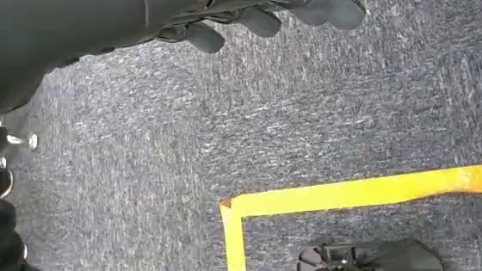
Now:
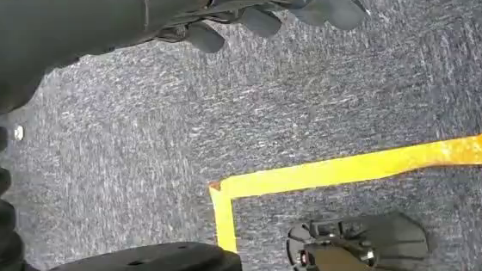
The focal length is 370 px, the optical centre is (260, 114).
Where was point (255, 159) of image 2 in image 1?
[266, 178]
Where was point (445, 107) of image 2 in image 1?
[464, 132]
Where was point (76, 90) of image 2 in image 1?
[89, 101]
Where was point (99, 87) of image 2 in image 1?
[112, 99]
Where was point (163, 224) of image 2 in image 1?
[172, 240]
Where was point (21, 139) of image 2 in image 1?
[35, 148]
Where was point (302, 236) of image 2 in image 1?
[313, 259]
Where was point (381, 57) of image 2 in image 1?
[398, 78]
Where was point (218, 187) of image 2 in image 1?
[228, 205]
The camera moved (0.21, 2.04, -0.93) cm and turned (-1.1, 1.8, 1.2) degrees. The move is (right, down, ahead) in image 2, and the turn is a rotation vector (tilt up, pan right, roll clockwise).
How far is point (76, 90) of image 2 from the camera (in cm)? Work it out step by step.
Same point in image 1: (89, 101)
Lens distortion: small
With the camera's turn undone = (89, 101) rotated by (1.1, -1.8, -1.2) degrees = (74, 97)
Parallax in y = 97 - 90 = 7 px, too small to triangulate
Depth: about 98.2 cm
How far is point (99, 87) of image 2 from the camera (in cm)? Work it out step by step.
Same point in image 1: (112, 99)
Lens distortion: small
With the camera's turn undone = (112, 99) rotated by (1.1, -1.8, -1.2) degrees = (98, 95)
Parallax in y = 95 - 87 = 8 px, too small to triangulate
Depth: about 93.8 cm
